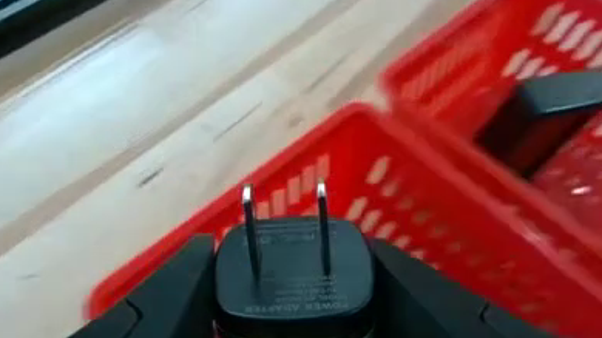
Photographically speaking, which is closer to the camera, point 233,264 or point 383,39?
point 233,264

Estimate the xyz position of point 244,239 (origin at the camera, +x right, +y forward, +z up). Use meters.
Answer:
(-0.011, 0.093, -0.013)

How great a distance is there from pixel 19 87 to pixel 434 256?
0.219 m

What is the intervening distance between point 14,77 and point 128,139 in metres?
0.078

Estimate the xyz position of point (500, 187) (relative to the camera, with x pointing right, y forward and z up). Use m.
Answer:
(0.064, 0.171, -0.006)

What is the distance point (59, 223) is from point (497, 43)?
22.0 centimetres

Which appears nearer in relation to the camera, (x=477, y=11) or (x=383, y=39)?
(x=477, y=11)

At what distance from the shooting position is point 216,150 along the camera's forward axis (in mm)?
238

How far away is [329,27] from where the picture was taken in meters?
0.296

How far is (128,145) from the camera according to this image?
235mm

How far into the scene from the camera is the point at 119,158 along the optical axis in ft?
0.756

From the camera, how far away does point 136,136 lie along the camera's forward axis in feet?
0.782

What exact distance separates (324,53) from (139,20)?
109 millimetres

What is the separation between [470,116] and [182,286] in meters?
0.210

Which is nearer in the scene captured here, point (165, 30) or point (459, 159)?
point (459, 159)

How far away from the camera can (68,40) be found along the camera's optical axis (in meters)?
0.270

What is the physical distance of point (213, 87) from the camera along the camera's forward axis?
261mm

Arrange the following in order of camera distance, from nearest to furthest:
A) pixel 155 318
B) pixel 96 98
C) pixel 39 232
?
pixel 155 318 < pixel 39 232 < pixel 96 98

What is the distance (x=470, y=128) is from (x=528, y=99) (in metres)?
0.066

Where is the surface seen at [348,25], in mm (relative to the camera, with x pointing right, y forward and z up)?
(26, 298, 83)

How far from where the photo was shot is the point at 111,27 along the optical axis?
0.279 metres

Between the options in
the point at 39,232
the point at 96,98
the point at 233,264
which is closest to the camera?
the point at 233,264

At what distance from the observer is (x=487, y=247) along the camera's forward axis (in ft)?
0.559
